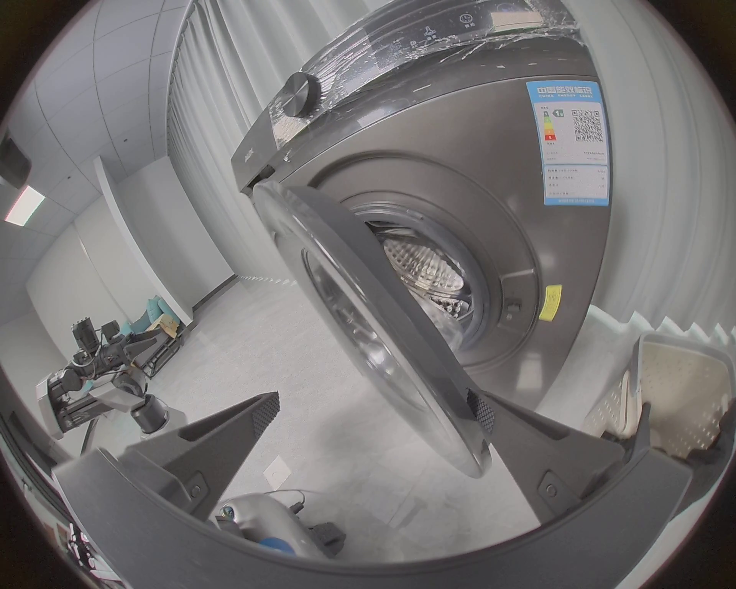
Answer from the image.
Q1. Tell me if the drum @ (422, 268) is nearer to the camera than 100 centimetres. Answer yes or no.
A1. yes

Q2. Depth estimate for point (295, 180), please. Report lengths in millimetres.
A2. roughly 282 millimetres

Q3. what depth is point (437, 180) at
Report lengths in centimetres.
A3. roughly 18.5 centimetres

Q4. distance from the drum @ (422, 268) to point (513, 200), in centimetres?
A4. roughly 47.7 centimetres

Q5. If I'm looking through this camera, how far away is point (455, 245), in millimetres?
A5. roughly 226 millimetres

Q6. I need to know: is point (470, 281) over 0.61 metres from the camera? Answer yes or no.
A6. no

